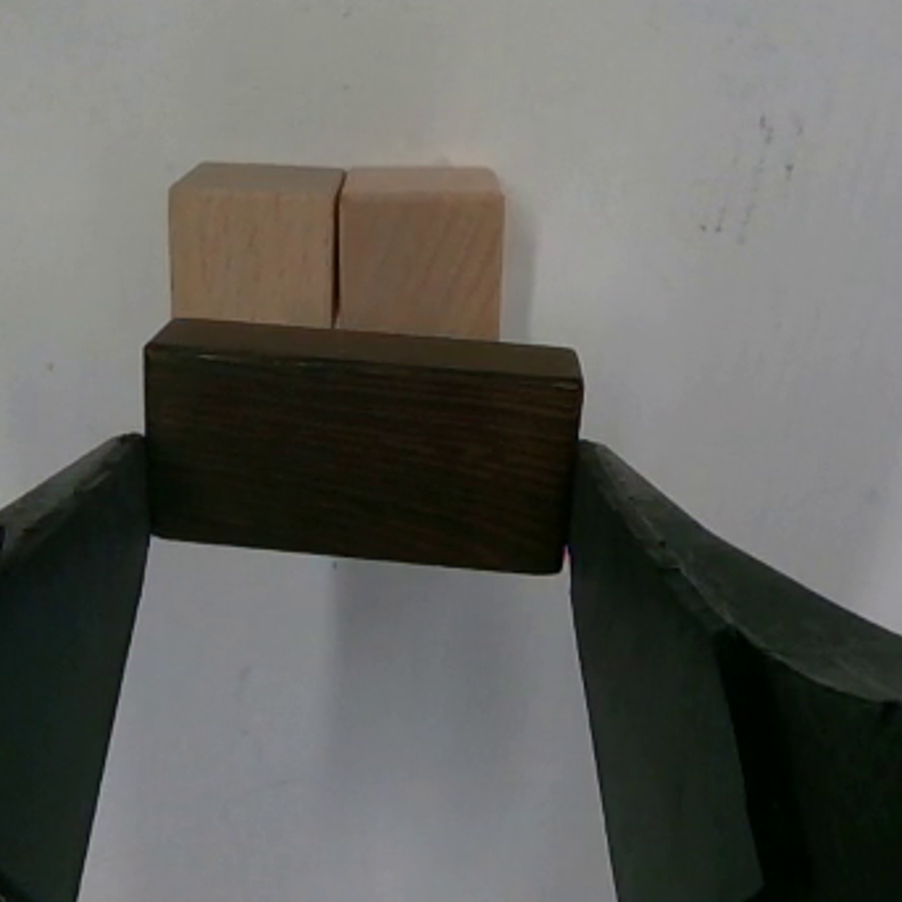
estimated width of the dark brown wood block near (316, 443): 1.2 in
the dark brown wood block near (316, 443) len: 2.3 in
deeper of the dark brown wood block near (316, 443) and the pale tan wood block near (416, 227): the pale tan wood block
